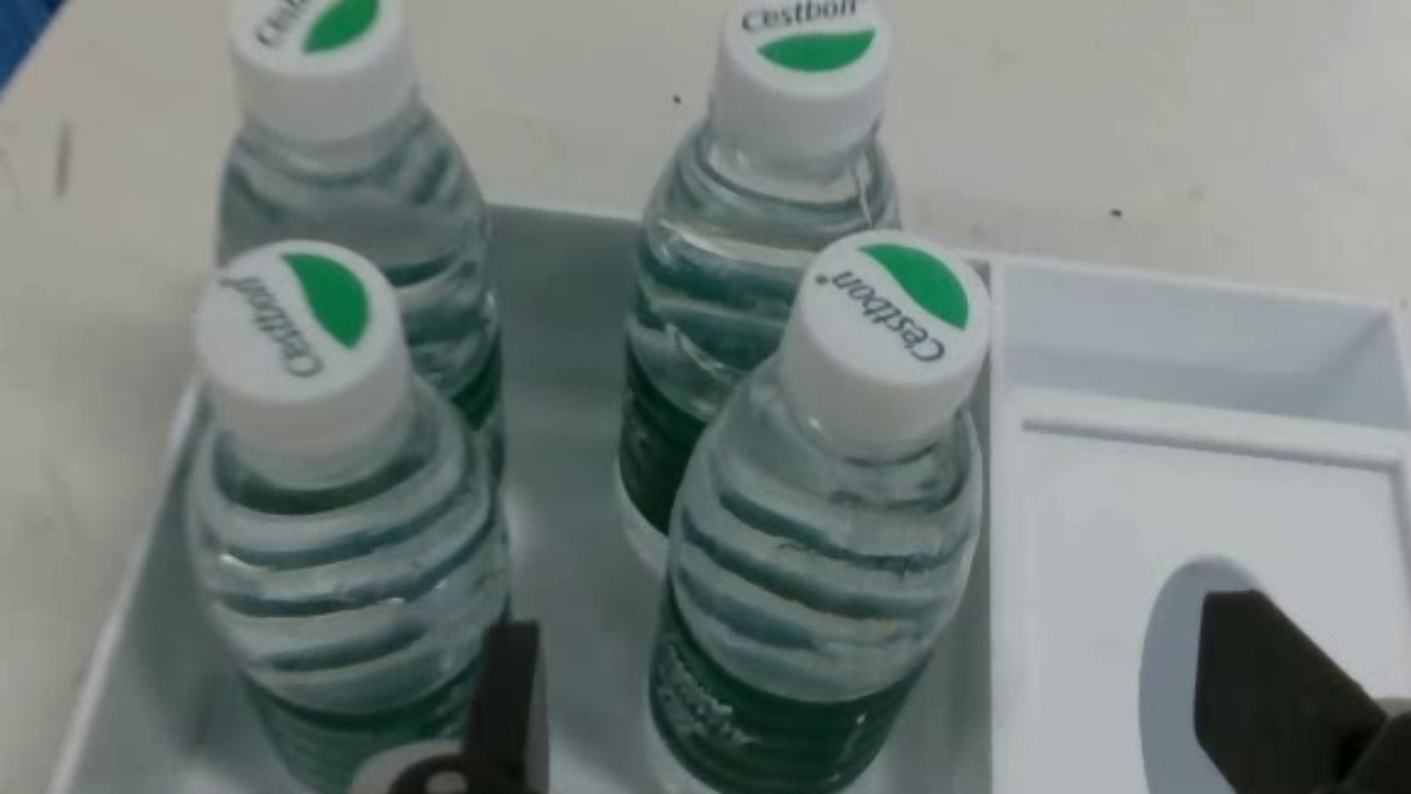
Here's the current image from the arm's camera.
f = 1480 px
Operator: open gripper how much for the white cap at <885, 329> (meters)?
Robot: 0.03 meters.
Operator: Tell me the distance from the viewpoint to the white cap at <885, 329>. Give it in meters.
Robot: 0.23 meters.
